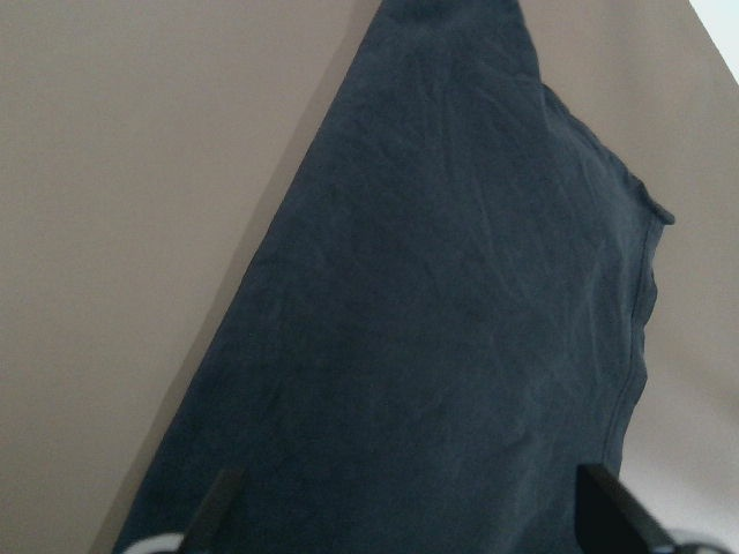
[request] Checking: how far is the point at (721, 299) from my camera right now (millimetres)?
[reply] I'd say 588 mm.
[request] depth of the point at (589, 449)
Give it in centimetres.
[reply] The depth is 40.4 cm.
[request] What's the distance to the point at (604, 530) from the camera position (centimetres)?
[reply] Around 14.2 cm.
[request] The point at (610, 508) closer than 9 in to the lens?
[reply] yes
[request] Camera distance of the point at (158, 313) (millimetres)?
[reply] The depth is 229 mm.
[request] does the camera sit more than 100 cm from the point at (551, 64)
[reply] no
